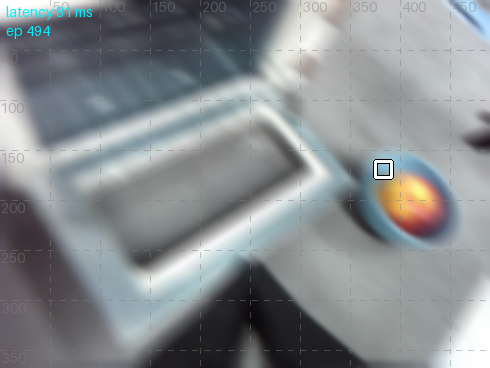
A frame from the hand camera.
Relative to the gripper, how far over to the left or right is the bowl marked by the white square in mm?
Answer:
The lateral shift required before the jaws line up with the bowl marked by the white square is 168mm to the right.
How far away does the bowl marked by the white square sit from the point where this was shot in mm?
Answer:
The depth of the bowl marked by the white square is 445mm.
